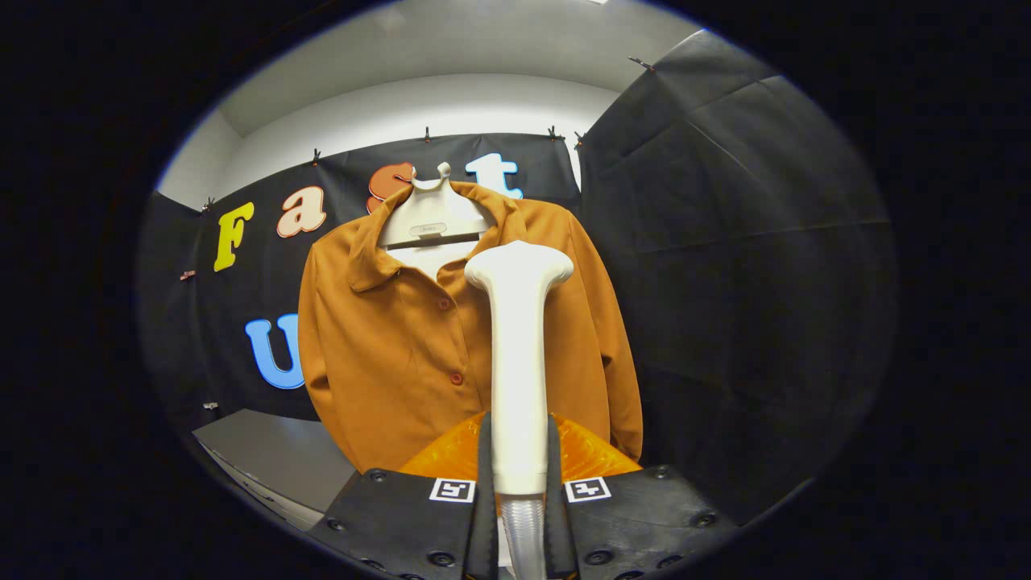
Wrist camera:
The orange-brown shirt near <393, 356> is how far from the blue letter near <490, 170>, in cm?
92.8 cm
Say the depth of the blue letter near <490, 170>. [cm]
93.2 cm
